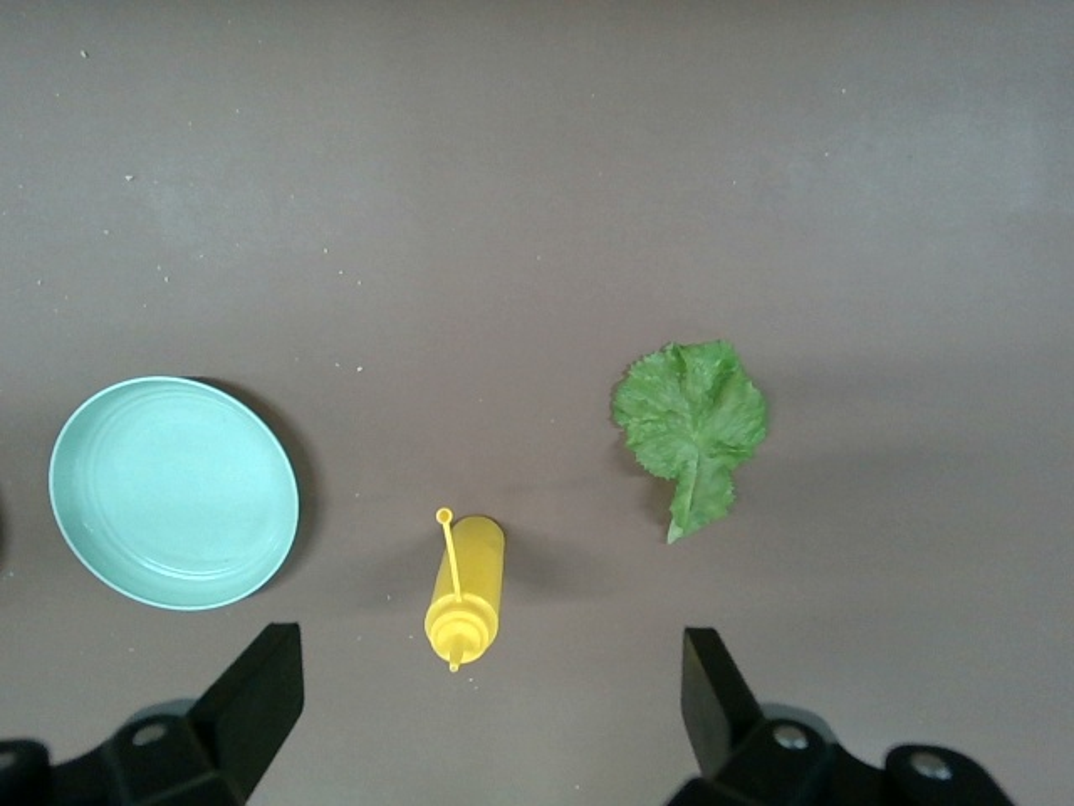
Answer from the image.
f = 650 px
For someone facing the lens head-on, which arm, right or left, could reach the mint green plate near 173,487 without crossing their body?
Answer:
right
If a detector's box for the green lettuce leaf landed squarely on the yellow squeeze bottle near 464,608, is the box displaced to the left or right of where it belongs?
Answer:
left
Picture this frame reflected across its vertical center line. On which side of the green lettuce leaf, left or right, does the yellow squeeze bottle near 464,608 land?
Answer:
right
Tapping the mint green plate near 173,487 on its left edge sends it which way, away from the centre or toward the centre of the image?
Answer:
toward the centre
